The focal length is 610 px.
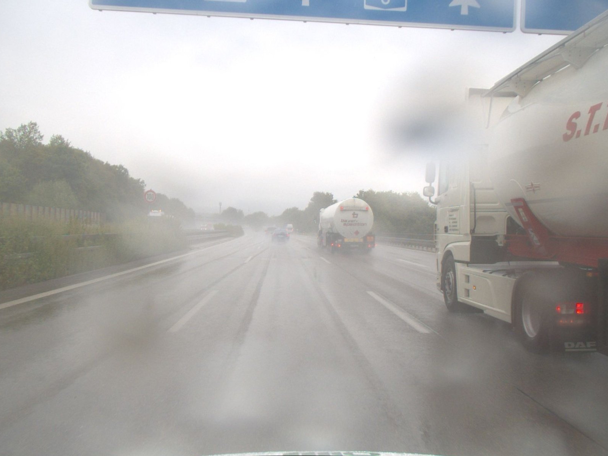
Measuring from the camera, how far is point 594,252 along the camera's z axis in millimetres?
7409

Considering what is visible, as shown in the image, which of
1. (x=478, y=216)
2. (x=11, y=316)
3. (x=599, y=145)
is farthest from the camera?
(x=11, y=316)

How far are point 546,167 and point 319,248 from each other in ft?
94.2

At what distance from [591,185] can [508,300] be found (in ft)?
8.32

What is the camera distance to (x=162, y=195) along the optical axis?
3565 centimetres

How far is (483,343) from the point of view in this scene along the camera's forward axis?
8136mm

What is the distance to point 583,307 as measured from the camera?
649 cm

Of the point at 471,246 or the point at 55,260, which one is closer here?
the point at 471,246

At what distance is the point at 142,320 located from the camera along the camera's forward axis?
35.4 m

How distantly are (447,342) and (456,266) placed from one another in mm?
3316

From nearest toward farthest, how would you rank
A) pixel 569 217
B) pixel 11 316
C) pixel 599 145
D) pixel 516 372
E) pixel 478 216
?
1. pixel 599 145
2. pixel 516 372
3. pixel 569 217
4. pixel 478 216
5. pixel 11 316

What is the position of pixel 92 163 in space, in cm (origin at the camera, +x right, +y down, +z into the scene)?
(-1199, -350, 3466)

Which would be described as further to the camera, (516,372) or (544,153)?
(544,153)

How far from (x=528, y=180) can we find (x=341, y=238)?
27.9 meters

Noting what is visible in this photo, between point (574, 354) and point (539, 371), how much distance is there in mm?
396

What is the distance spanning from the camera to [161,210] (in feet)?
117

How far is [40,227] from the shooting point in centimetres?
1870

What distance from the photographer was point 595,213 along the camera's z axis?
6.72 meters

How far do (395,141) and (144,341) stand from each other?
24604 mm

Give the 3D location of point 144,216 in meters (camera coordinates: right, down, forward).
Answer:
(-9.27, -0.62, 35.53)

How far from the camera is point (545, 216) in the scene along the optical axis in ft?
26.6

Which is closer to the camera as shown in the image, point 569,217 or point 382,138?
point 569,217

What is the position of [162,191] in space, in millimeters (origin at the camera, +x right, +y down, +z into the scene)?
(-8276, -2021, 35717)
